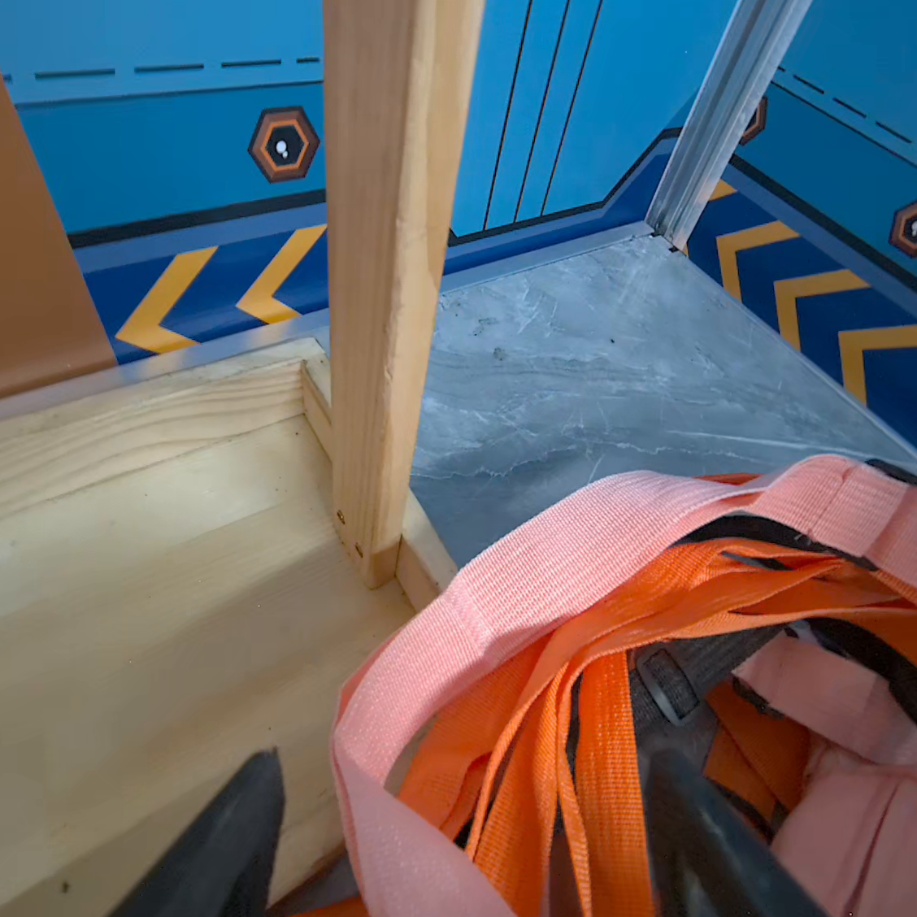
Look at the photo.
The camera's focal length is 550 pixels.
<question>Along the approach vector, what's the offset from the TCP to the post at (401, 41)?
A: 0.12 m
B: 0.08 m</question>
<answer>B</answer>
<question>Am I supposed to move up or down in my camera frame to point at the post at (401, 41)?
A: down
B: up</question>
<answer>B</answer>
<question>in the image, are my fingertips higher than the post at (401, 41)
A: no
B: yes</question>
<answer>A</answer>
